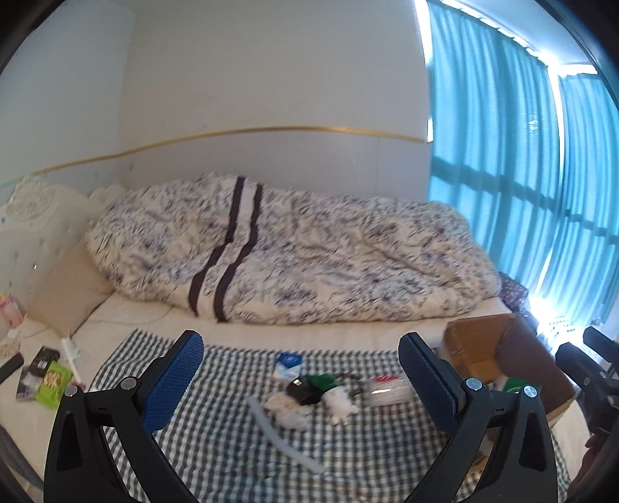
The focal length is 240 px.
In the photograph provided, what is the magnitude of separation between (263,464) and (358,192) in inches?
50.85

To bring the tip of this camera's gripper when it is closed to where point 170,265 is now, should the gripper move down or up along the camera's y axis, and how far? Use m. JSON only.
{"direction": "up", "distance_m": 0.034}

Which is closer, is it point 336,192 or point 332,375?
point 332,375

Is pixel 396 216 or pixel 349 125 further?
pixel 349 125

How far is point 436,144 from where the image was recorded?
1166mm

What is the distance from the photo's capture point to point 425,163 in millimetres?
1166

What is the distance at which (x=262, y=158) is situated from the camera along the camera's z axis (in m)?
1.220

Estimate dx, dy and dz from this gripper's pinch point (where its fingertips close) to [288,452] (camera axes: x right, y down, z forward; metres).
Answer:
(-0.020, 0.280, 0.180)

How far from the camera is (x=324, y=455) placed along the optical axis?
306 mm

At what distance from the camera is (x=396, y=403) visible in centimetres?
39.5

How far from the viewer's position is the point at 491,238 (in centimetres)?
140.4

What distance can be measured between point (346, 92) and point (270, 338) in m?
1.266

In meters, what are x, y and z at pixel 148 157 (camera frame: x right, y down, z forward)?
(-1.004, -0.714, 1.223)

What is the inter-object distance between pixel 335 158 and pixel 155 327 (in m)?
1.159

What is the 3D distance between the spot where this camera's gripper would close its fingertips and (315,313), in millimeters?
501

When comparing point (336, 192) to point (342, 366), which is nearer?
point (342, 366)

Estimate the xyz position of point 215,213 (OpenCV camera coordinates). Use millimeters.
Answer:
(-328, -201, 869)

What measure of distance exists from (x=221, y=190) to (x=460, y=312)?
97.0 cm

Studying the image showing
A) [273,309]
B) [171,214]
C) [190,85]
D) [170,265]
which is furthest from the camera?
[190,85]

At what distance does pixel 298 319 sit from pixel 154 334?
1.379 feet

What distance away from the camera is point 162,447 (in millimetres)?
283

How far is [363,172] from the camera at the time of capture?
1228 mm

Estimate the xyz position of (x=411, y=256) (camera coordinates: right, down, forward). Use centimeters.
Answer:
(37.2, -2.9, 74.0)

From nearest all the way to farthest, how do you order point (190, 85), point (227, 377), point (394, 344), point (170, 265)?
point (227, 377), point (394, 344), point (170, 265), point (190, 85)

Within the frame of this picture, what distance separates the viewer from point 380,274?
2.330 ft

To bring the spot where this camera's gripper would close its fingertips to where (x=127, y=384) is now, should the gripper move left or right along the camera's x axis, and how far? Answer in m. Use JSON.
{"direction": "left", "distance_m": 0.063}

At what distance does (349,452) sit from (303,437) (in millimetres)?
87
